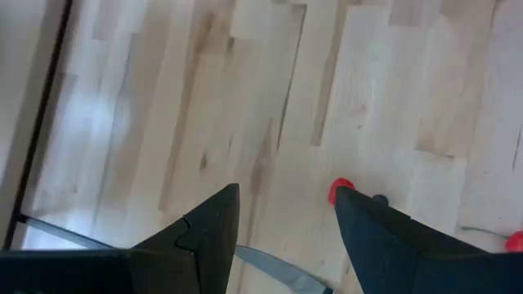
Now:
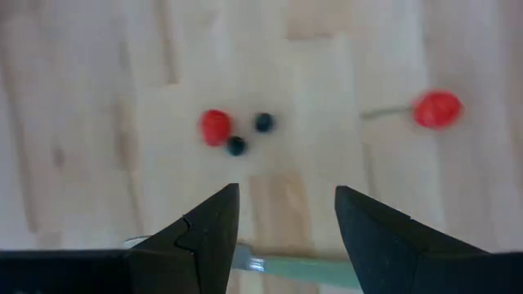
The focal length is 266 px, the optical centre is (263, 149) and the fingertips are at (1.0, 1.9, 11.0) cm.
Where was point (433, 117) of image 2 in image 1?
out of view
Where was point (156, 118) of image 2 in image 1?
[292, 166]
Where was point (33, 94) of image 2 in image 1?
[202, 113]
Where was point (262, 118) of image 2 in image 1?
[380, 199]
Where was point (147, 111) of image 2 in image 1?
[287, 158]
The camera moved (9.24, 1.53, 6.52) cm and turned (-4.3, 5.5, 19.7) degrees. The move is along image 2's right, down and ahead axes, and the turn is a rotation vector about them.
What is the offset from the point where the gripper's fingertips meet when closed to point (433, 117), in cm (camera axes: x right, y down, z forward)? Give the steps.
Same point in image 1: out of view, so can't triangulate
Estimated depth ≈ 15.9 cm
Right of the camera ≈ 10.3 cm
Down from the camera ≈ -2.0 cm
Offset = (right, down, depth) − fingertips = (10.3, -2.0, 15.9) − (1.0, 1.9, 11.0) = (9.3, -3.9, 4.9) cm
Would the fingertips close on that exact spot? no
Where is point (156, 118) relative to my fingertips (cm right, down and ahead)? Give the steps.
Same point in image 1: (292, 166)
Lens distortion: small
Corrected for the turn = (292, 166) rotated by (4.3, -5.5, -19.7) degrees = (267, 140)
Disparity in x = 267 − 156 = 111 px
Pixels from centre = 267 − 263 = 4 px
Depth = (focal length × move right − pixels from centre × move ahead) ÷ disparity = (266 × 9.24 − 4 × 6.52) ÷ 111 = (2457.84 − 26.08) ÷ 111 = 2431.76 ÷ 111 = 21.9 cm
Right of the camera = (x − centre x) × depth ÷ focal length = (156 − 263) × 21.9 ÷ 266 = -8.8 cm
Down from the camera = (y − centre y) × depth ÷ focal length = (118 − 149) × 21.9 ÷ 266 = -2.6 cm
Offset = (right, down, depth) − fingertips = (-8.8, -2.6, 21.9) − (1.0, 1.9, 11.0) = (-9.8, -4.5, 10.9) cm
Would the fingertips close on that exact spot? no
